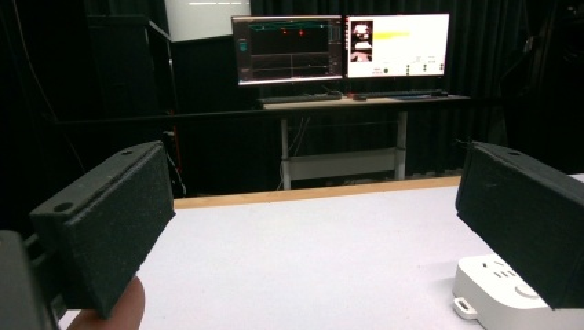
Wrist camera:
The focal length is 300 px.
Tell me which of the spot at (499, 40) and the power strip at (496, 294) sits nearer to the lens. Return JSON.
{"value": "power strip at (496, 294)"}

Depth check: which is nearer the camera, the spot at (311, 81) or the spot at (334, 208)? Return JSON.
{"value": "spot at (334, 208)"}

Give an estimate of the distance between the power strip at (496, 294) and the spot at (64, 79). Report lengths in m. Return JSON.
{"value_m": 1.47}

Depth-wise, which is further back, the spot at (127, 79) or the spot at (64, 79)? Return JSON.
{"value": "spot at (127, 79)"}

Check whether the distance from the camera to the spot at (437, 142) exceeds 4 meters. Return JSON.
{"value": false}

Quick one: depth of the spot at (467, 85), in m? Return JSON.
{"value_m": 2.42}

